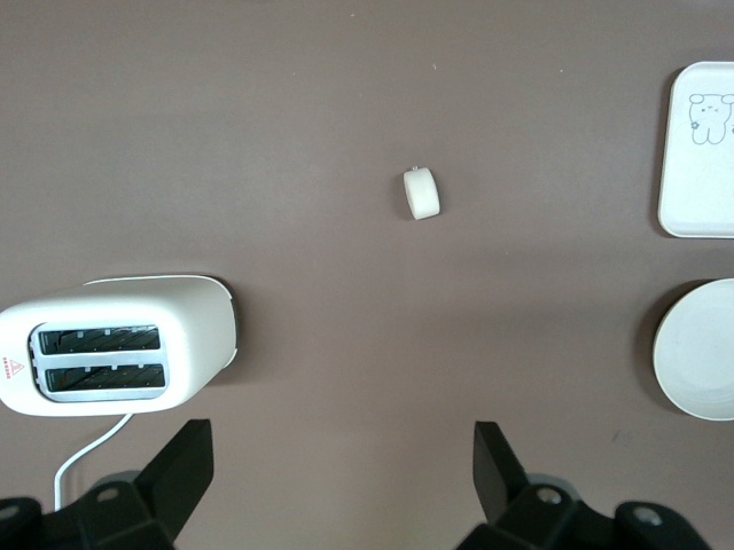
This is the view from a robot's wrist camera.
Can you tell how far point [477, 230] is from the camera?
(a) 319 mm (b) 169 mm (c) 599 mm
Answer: c
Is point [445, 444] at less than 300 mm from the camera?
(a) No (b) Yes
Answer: a
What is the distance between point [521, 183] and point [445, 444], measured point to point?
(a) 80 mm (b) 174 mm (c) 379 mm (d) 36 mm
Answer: c
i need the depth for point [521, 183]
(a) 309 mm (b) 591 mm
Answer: b
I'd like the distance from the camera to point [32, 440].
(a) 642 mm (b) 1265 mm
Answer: a
